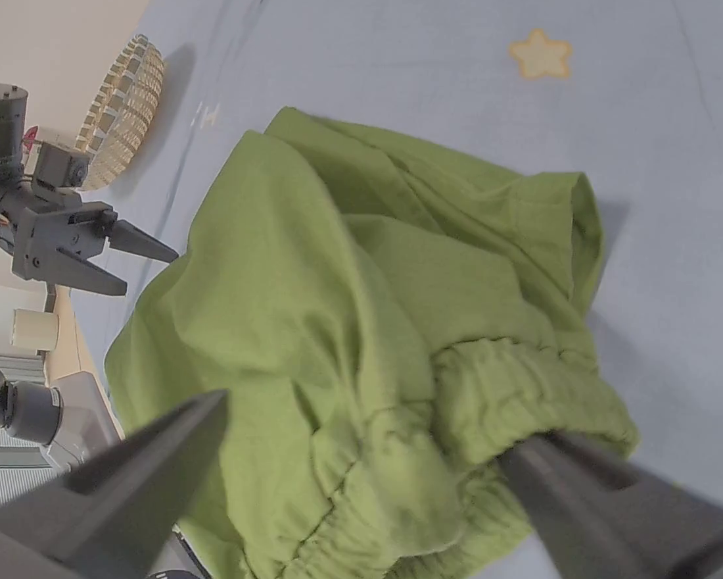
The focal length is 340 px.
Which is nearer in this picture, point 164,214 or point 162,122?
point 164,214

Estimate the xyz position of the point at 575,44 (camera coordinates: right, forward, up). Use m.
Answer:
(0.117, 0.133, 0.123)

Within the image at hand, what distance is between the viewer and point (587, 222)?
12.1 centimetres

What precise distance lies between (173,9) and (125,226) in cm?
68.3

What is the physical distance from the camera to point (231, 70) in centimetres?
31.3

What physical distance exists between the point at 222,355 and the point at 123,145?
1.327ft

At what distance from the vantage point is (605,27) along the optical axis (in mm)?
123

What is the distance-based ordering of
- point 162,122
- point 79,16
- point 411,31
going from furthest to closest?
1. point 79,16
2. point 162,122
3. point 411,31

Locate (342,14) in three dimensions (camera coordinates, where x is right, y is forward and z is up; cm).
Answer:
(-1.4, 22.8, 22.9)

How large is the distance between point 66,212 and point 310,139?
0.630 ft

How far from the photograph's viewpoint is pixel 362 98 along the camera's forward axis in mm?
206

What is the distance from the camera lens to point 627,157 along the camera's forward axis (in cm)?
12.2

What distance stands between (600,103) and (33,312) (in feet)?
11.674

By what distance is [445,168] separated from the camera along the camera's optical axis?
0.519 feet

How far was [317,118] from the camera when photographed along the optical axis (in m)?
0.226

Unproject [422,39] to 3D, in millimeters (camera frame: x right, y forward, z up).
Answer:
(43, 185, 162)

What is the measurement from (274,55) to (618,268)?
1.065 ft

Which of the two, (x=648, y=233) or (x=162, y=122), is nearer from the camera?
(x=648, y=233)

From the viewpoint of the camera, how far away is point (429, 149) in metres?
0.166

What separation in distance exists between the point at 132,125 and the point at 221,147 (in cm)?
20.4

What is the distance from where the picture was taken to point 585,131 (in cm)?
13.2

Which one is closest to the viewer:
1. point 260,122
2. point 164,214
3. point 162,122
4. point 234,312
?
point 234,312
